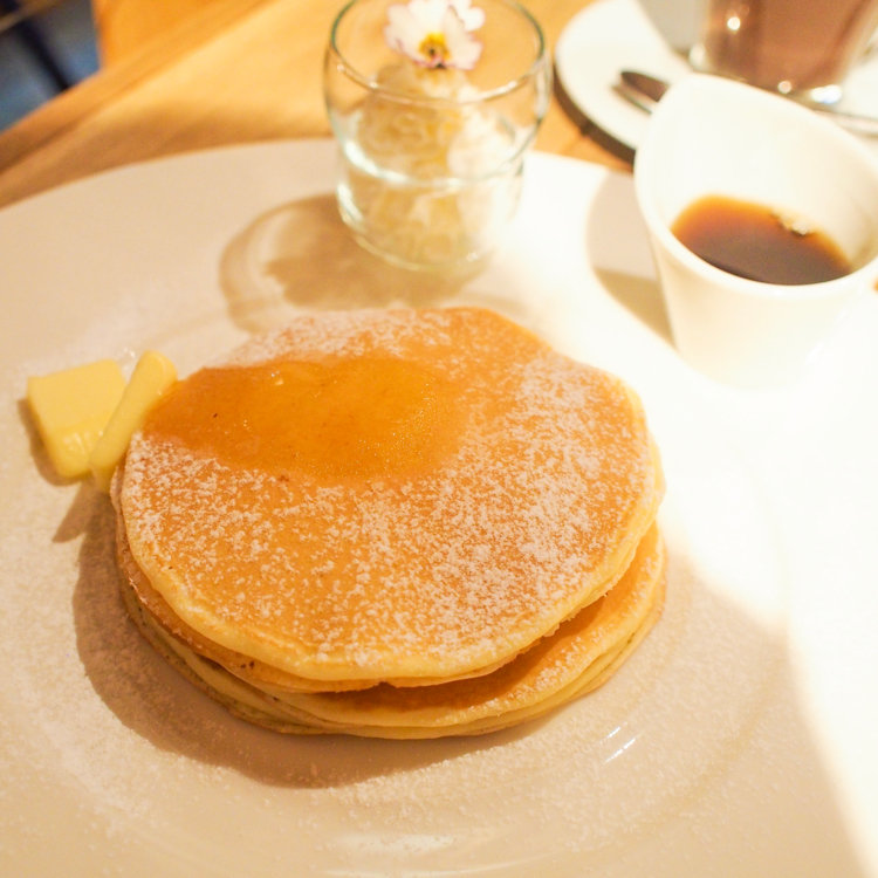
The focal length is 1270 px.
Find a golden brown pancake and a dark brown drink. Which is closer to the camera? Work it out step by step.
Golden brown pancake: pixel (381, 509), depth ≈ 25.8 cm
Dark brown drink: pixel (758, 242), depth ≈ 32.8 cm
Depths: 25.8 < 32.8
Closer to the camera: golden brown pancake
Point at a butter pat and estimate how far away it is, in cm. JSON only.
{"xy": [130, 413], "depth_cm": 28.1}
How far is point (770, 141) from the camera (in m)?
0.33
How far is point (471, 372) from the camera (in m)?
0.28
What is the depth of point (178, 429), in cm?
27.3
